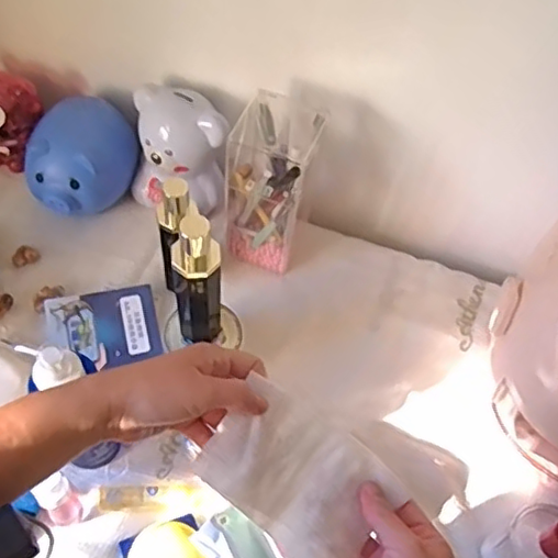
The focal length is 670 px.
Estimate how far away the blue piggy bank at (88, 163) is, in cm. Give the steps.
Edges: (81, 95), (81, 216)
Real size ~ 16.1 cm
Apparent size = 216 - 95 = 121 px
Depth = focal length * real size / apparent size = 670 * 16.1 / 121 = 89.1 cm
